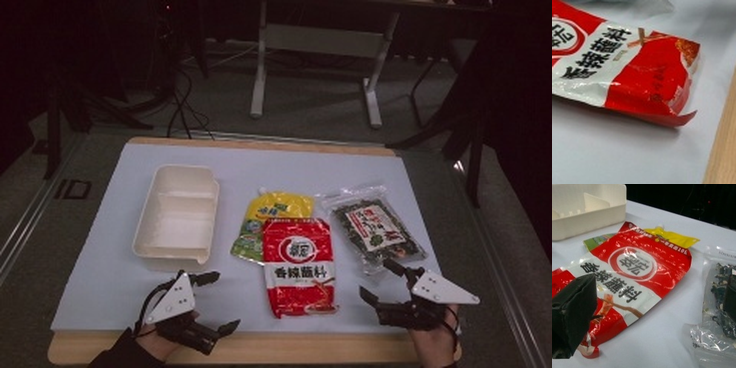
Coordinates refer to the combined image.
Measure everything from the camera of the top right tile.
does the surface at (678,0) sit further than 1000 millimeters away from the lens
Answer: no
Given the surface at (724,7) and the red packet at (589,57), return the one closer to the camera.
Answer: The red packet at (589,57).
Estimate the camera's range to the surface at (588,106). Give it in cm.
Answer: I'd estimate 23.3 centimeters.
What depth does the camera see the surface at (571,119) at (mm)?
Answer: It's about 218 millimeters away.
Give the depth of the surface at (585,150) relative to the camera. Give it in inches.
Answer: I'd estimate 7.8 inches.
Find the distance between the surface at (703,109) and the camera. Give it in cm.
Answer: Roughly 24.7 centimeters.
